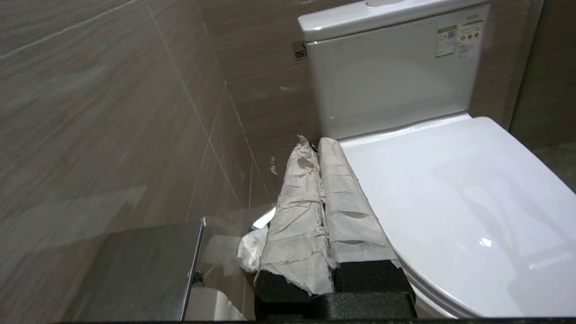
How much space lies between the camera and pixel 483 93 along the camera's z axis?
1.03 meters

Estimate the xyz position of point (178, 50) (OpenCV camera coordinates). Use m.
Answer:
(-0.227, -0.244, 0.604)

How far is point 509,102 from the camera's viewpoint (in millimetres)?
1044

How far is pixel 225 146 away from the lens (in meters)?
0.81

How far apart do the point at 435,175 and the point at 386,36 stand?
32.4 centimetres

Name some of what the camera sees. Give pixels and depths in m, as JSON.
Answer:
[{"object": "tank", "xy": [387, 76], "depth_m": 0.712}, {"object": "lid", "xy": [450, 203], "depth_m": 0.554}]

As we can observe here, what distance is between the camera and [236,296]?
651mm

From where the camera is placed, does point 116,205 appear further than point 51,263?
Yes

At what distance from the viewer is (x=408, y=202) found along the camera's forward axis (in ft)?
1.90

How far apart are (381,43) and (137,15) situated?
494 mm

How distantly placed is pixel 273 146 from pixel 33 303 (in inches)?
37.10

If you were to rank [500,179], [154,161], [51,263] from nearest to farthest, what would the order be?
[51,263] → [154,161] → [500,179]

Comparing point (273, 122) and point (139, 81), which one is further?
point (273, 122)

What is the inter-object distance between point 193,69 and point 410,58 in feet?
1.67

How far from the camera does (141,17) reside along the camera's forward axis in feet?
1.56

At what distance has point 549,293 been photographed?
411 millimetres

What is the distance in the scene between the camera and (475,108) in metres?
1.06

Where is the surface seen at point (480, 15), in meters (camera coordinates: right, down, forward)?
(0.426, -0.336, 0.641)
